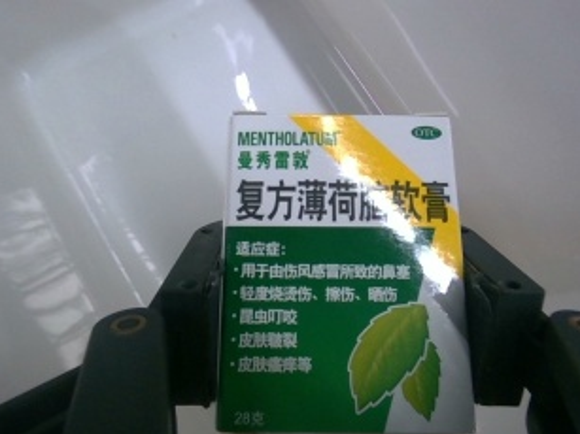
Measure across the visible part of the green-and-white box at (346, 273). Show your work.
Actual size ≈ 5.3 cm
Edges: (221, 272), (461, 275)
Size in the image = √((461 - 221)² + (275 - 272)²) = 240 px
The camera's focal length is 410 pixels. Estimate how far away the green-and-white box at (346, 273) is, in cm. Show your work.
Depth = focal length · actual size / size in the image = 410 · 5.3 / 240 = 9.1 cm
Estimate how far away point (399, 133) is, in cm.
10.4
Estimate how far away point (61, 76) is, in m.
0.210
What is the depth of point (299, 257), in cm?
9.2
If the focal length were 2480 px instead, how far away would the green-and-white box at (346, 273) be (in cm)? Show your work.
Depth = focal length · actual size / size in the image = 2480 · 5.3 / 240 = 54.8 cm
